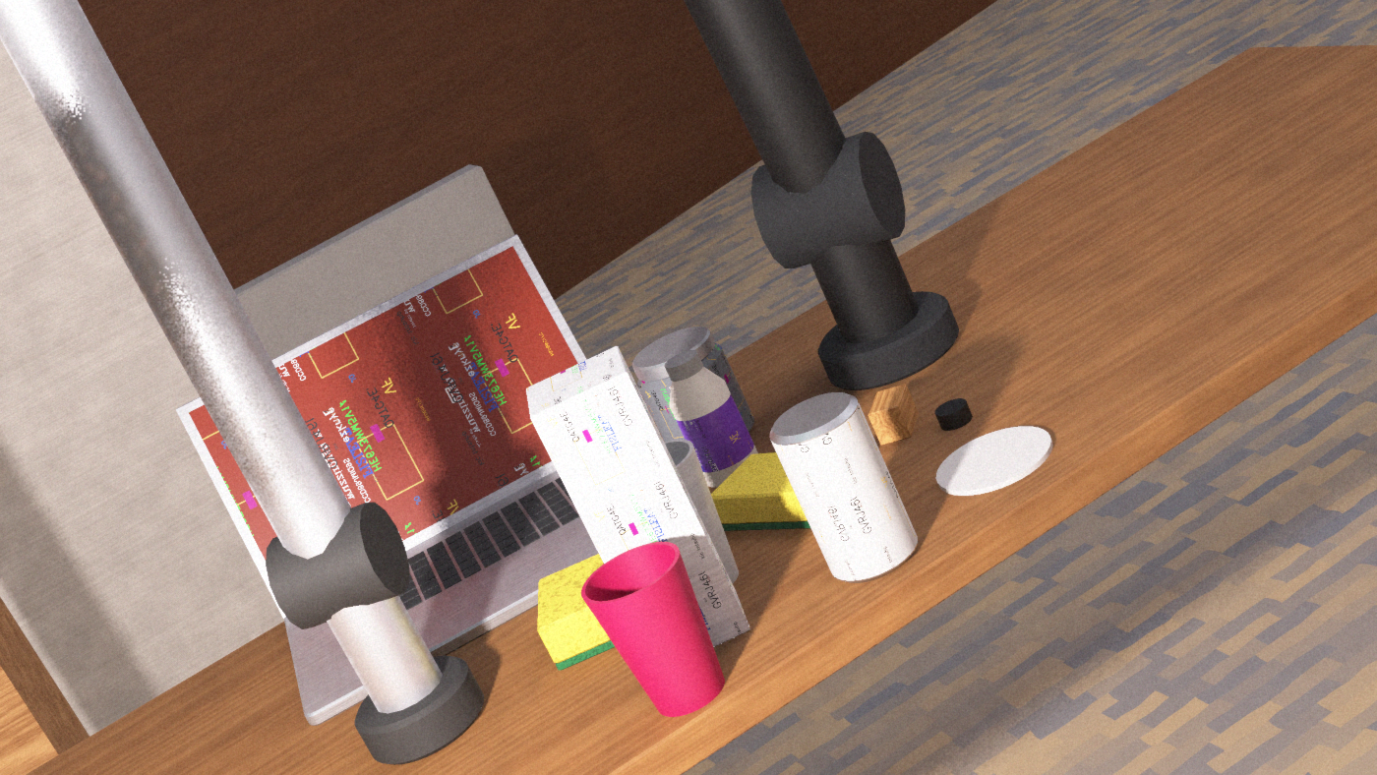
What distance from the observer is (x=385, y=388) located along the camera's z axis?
1.71 m

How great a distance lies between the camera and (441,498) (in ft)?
5.54

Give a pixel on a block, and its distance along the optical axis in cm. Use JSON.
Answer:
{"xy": [893, 414], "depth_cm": 145.3}

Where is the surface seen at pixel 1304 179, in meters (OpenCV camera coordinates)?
(0.542, -0.183, 1.598)

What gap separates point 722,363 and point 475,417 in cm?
26.3

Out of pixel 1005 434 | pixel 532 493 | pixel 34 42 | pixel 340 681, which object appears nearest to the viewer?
pixel 34 42

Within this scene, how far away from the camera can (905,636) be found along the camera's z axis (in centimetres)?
242.9

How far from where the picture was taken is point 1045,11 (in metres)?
5.29

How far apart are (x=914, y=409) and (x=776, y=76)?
0.30m

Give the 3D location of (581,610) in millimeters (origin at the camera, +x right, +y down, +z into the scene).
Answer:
(-78, 164, 1335)

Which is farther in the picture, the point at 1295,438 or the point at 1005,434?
the point at 1295,438

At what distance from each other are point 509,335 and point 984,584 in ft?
3.24

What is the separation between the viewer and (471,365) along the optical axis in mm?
1715

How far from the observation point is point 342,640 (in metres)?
1.31

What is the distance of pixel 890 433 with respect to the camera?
57.53 inches

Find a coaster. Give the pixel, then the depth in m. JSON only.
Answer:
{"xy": [994, 460], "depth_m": 1.348}

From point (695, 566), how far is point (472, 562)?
37.5cm

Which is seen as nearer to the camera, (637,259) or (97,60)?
(97,60)

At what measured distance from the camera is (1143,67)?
4.35m
